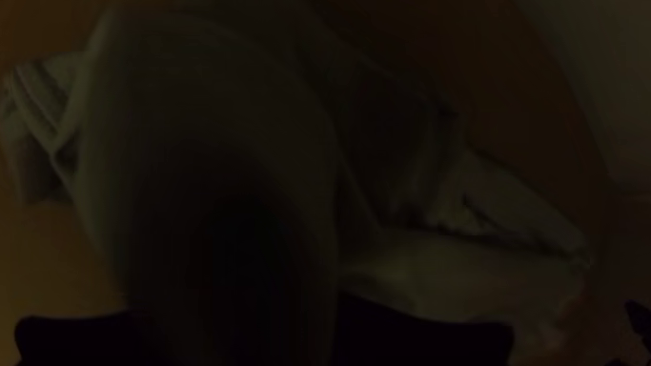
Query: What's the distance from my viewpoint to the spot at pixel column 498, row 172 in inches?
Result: 8.4 inches
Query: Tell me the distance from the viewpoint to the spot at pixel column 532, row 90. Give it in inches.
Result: 12.8 inches
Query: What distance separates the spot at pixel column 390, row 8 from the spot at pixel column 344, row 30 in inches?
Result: 2.1 inches
